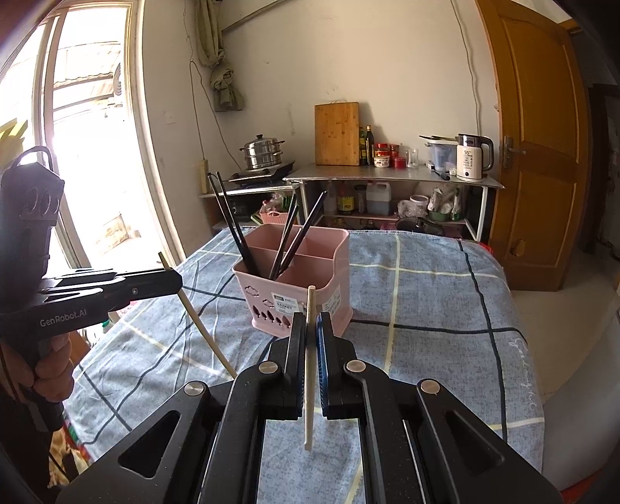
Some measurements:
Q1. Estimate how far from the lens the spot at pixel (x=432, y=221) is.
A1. 1.31 m

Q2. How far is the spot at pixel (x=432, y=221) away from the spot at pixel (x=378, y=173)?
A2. 0.46 m

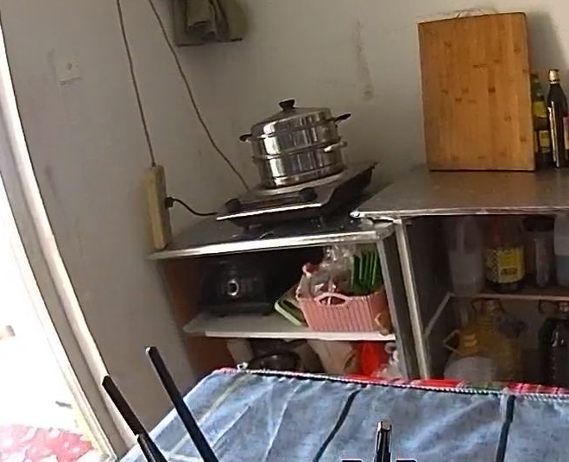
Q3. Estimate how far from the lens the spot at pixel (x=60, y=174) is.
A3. 1.28 m

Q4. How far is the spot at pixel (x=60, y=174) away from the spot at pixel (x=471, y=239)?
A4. 1.09 m

